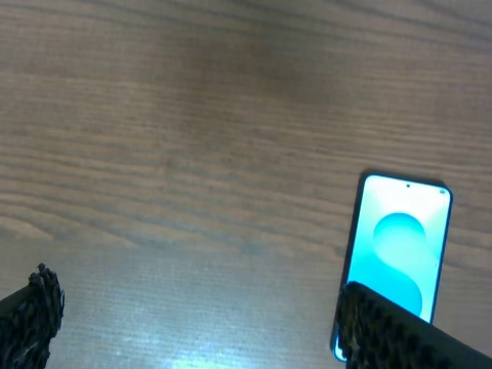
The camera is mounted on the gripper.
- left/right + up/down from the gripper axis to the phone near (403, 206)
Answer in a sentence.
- Move the gripper 17.0 centimetres to the right and 6.5 centimetres down.
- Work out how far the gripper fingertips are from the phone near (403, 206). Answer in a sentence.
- It's 24.8 centimetres.
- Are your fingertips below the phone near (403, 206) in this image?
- Yes.
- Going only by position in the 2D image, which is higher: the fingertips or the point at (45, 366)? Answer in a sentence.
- In the 2D image, the fingertips appear higher than the point at (45, 366).
